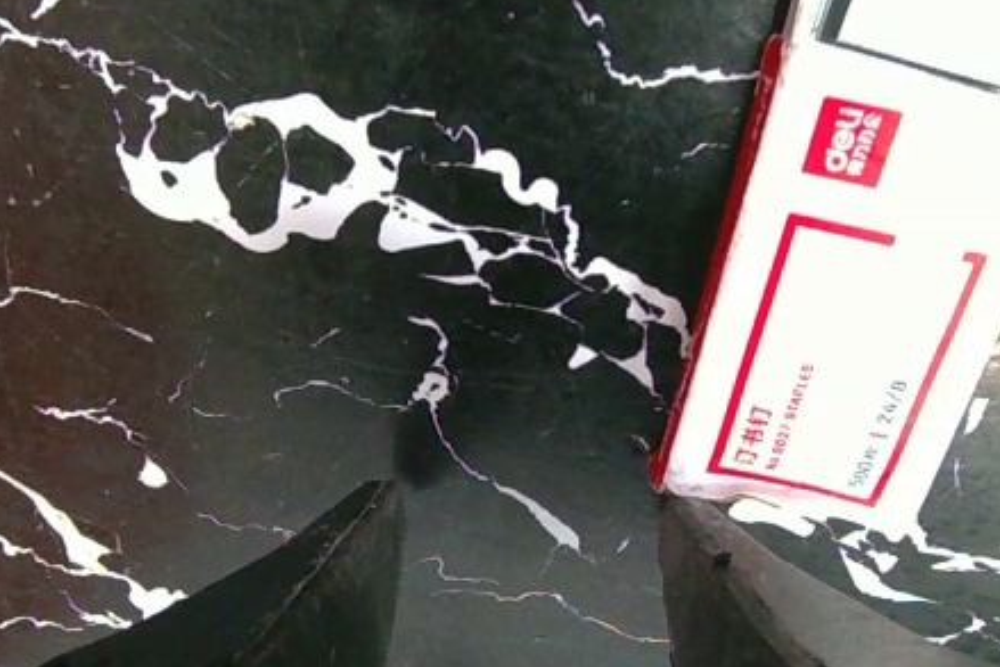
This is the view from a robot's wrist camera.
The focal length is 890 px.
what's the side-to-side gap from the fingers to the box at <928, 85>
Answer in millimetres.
right by 49
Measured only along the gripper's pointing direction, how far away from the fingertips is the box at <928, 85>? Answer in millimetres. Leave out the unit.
16
